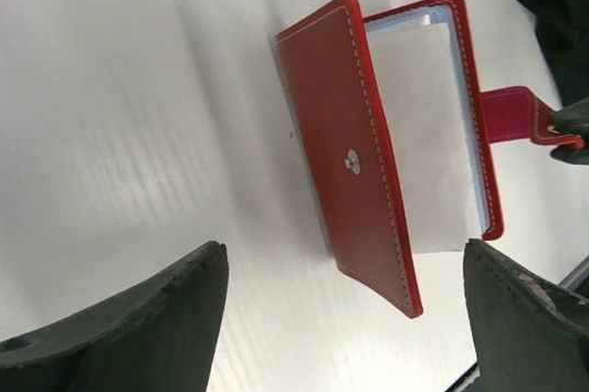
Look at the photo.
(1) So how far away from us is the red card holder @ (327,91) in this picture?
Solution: 17.8 cm
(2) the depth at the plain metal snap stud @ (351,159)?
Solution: 18.0 cm
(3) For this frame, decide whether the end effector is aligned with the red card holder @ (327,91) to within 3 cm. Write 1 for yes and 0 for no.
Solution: 1
